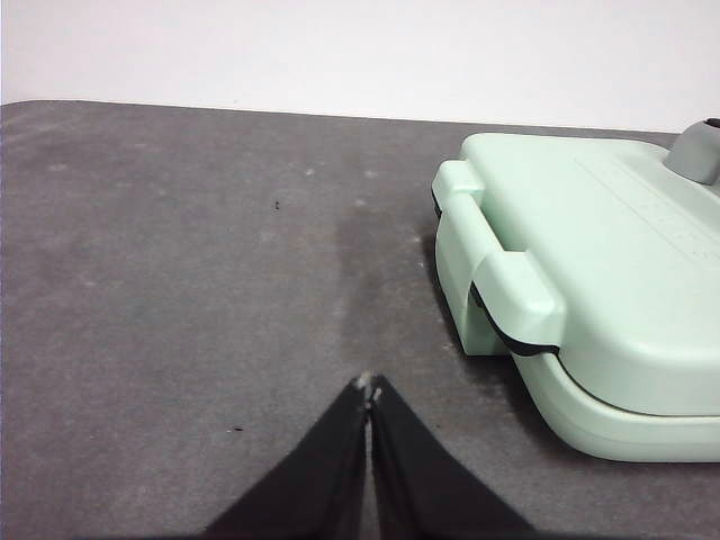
Query: Does the spot at pixel (186,375) appear closer to the camera than the spot at pixel (529,515) in this picture? Answer yes or no.
Result: No
Query: Report the point-to-point distance between the spot at pixel (485,511) and the spot at pixel (529,515). Reply in plain English.
Result: The spot at pixel (485,511) and the spot at pixel (529,515) sit about 17.8 cm from each other.
Query: How much distance lies between the spot at pixel (568,467) and the spot at pixel (226,447), point to point? Reply in plain English.
Result: Measured point to point, the spot at pixel (568,467) and the spot at pixel (226,447) are 16.1 cm apart.
